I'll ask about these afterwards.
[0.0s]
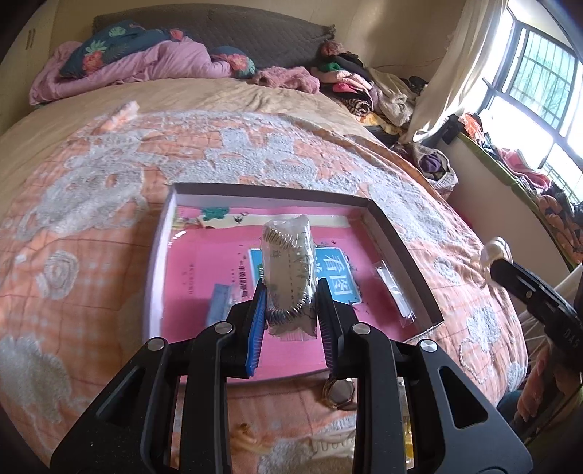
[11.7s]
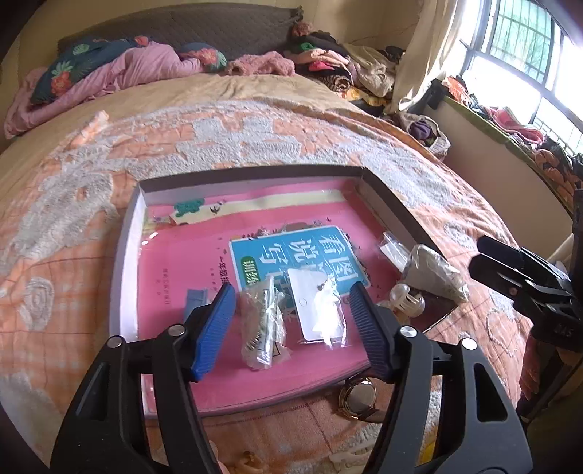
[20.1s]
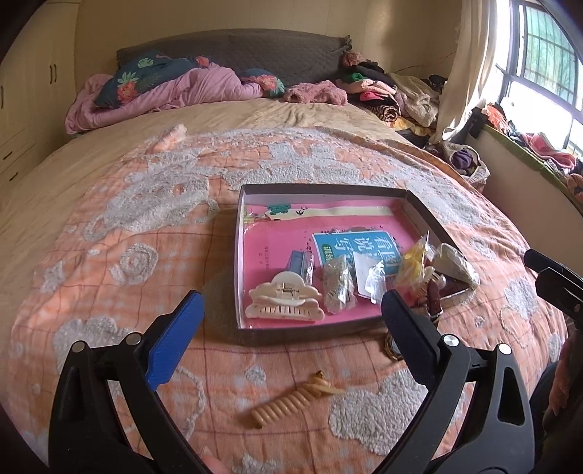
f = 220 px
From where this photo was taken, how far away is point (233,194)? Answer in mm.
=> 363mm.
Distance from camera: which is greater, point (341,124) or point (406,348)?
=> Point (341,124).
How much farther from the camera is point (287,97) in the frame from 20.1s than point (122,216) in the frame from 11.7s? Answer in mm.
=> 976mm.
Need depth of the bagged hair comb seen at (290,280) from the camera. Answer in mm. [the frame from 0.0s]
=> 112mm.
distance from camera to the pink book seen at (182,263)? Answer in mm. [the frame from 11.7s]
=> 187mm.
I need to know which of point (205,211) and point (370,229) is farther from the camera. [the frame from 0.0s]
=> Point (370,229).
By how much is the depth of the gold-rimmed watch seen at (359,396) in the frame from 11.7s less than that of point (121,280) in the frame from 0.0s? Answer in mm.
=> 49mm.
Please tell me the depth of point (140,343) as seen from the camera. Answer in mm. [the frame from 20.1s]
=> 60mm.
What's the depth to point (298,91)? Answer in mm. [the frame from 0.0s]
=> 1120mm.
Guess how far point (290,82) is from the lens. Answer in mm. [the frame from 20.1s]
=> 1578mm.
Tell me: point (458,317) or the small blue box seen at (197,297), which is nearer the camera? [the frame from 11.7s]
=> The small blue box seen at (197,297).
